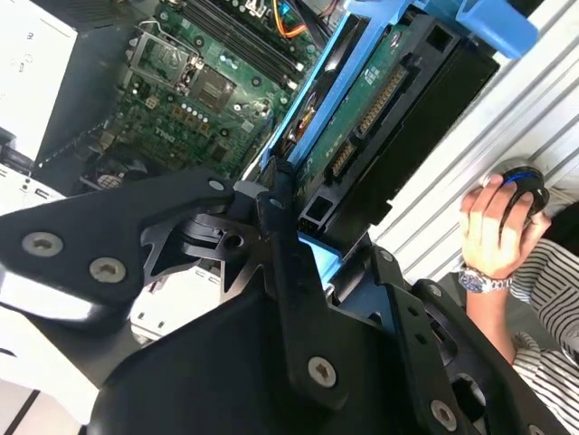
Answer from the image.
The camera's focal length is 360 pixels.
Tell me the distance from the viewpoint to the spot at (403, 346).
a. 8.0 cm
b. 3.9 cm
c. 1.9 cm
a.
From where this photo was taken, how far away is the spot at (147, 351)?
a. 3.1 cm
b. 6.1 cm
b.
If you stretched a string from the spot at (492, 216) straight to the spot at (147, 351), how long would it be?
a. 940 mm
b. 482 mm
b.
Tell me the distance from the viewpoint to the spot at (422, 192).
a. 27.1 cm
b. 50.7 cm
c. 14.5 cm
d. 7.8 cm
b.
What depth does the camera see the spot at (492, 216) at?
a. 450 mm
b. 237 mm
a.
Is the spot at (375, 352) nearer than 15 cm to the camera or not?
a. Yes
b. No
a.
